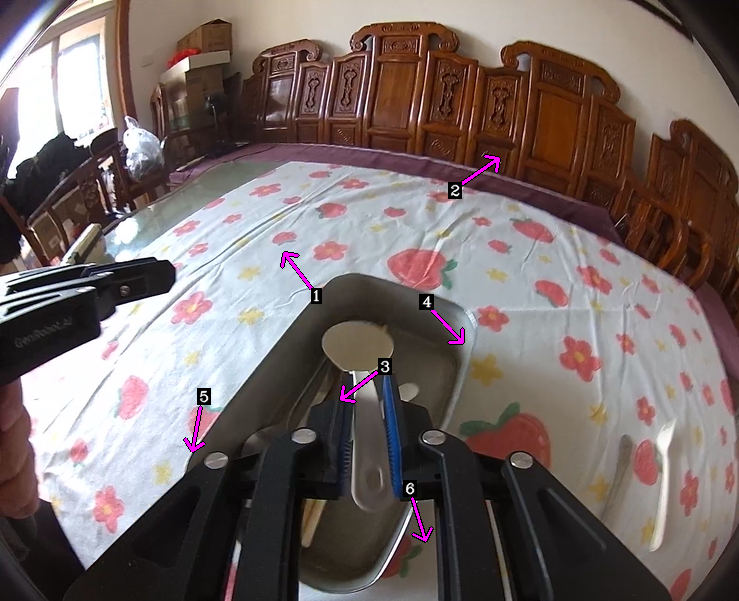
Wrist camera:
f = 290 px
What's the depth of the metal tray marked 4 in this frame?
Approx. 213 mm
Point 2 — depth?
Approx. 933 mm
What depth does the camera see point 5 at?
Approx. 174 mm
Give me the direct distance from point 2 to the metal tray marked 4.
Approx. 1060 mm
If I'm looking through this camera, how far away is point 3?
Approx. 100 mm
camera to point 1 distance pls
Approx. 352 mm
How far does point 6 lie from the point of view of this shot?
Approx. 138 mm
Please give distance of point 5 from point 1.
Approx. 259 mm
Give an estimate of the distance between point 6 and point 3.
Approx. 130 mm
